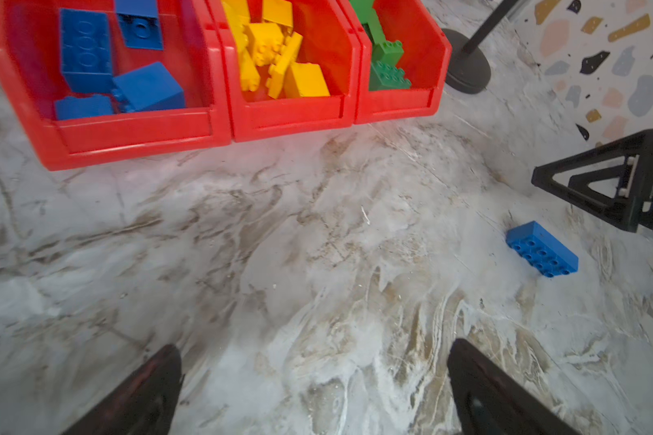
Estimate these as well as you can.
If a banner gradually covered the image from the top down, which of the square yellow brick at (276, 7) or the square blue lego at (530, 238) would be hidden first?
the square yellow brick
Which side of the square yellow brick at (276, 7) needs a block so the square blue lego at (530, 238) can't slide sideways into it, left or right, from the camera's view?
right
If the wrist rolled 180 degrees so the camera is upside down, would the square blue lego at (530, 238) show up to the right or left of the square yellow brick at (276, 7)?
left
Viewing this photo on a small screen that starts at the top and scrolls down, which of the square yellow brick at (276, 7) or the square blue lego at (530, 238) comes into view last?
the square blue lego
